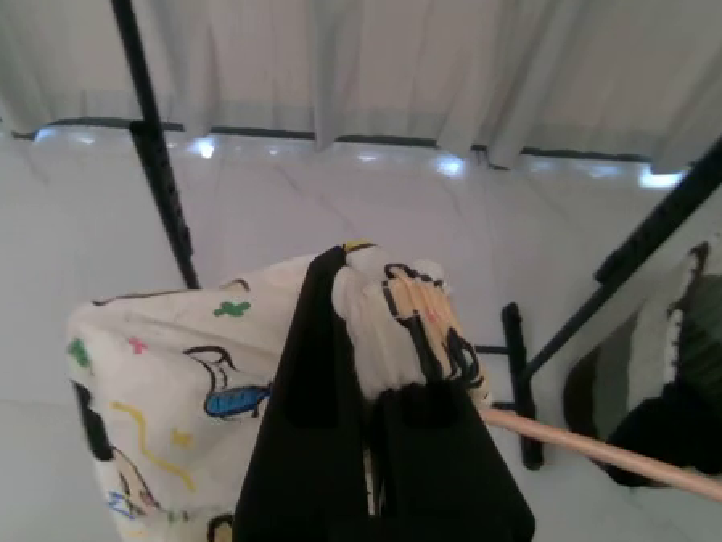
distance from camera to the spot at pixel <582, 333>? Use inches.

54.5in.

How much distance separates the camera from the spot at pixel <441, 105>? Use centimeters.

158.0cm.

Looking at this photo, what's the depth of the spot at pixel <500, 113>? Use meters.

1.552m.

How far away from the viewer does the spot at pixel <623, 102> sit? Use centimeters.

157.0cm.

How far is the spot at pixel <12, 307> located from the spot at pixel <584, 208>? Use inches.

63.6in.

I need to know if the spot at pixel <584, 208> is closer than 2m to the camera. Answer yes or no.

Yes.

